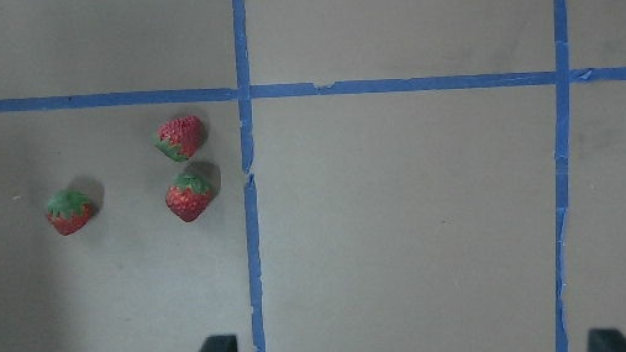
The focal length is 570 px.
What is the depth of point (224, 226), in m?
0.453
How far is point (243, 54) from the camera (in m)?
0.439
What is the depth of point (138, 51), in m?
0.441
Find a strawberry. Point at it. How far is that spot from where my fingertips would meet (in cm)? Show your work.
Where the fingertips would meet: pixel (409, 345), depth ≈ 16.0 cm
Strawberry: pixel (179, 137), depth ≈ 41.8 cm
Forward = object depth - fingertip depth = 41.8 - 16.0 = 25.8 cm
Right of the fingertips ≈ -14.8 cm
Down from the fingertips ≈ -5.9 cm
Straight-line distance = sqrt(forward^2 + right^2 + down^2) = sqrt(25.8^2 + (-14.8)^2 + (-5.9)^2) = 30.3 cm
